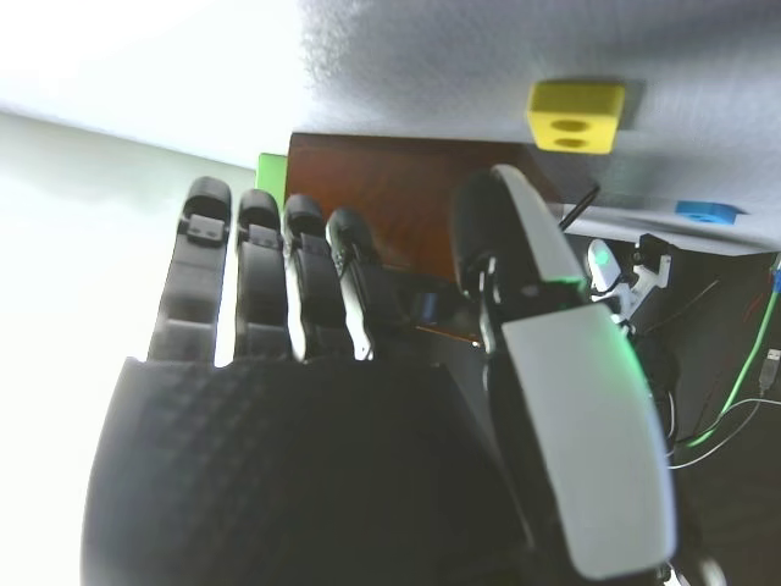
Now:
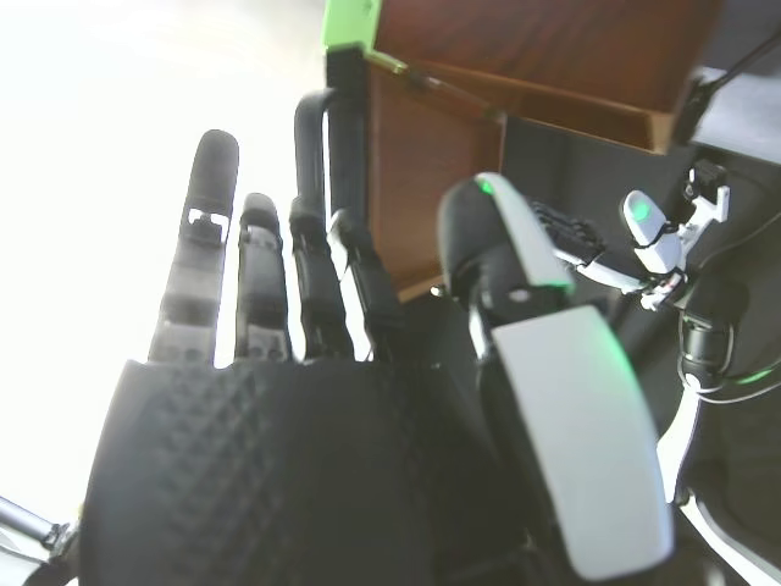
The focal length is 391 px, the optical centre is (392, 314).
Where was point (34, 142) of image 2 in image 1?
[9, 315]
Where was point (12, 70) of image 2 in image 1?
out of view
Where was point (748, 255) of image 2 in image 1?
[673, 326]
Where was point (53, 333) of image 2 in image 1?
[16, 485]
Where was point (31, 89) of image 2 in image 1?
[9, 273]
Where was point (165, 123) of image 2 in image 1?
[127, 285]
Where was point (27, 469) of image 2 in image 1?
out of view
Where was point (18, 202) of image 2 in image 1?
out of view
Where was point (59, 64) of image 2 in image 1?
[34, 250]
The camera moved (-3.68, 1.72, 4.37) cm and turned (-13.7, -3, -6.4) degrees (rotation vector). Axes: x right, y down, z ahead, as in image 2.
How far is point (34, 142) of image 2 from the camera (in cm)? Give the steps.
Match in image 1: (9, 315)
Lens distortion: too large to triangulate
Depth ≈ 26.4 cm
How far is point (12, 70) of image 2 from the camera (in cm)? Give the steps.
Match in image 1: out of view, so can't triangulate
Depth ≈ 23.5 cm
